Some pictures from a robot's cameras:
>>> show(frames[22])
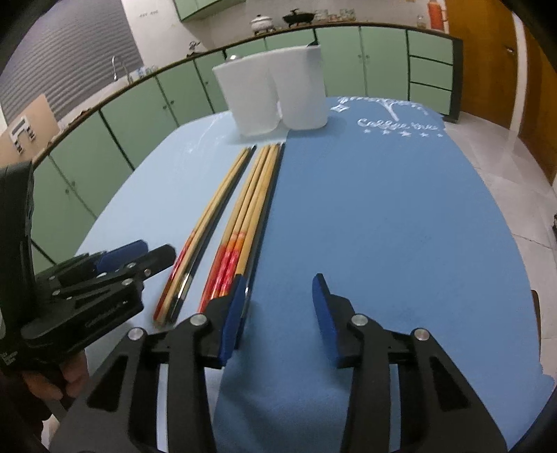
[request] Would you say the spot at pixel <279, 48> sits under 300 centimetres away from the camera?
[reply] yep
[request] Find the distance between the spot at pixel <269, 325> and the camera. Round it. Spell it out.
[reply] thirteen centimetres
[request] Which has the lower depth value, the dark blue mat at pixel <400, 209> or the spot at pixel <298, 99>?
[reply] the dark blue mat at pixel <400, 209>
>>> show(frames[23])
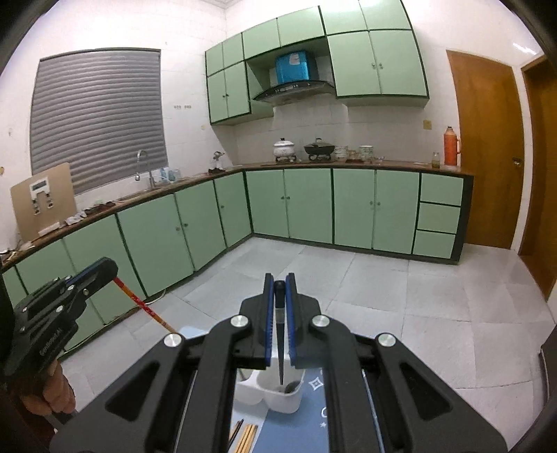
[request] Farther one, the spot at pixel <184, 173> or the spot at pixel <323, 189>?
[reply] the spot at pixel <184, 173>
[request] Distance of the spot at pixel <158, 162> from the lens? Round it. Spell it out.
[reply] one hundred eighty-five centimetres
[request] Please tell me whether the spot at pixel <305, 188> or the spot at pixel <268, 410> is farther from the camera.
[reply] the spot at pixel <305, 188>
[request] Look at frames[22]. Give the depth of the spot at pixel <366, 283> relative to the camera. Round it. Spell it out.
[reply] thirteen centimetres
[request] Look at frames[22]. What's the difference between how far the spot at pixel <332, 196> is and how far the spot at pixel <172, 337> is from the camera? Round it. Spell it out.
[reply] twelve centimetres
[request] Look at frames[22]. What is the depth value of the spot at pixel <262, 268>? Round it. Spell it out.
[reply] fifteen centimetres
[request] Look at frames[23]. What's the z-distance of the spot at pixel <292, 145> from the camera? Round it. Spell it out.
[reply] two hundred nine centimetres
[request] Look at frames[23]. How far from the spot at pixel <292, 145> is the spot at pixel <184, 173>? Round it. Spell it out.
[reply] one hundred twenty centimetres
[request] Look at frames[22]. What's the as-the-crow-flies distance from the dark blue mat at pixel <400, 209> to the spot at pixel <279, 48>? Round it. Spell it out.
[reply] one hundred ninety-eight centimetres
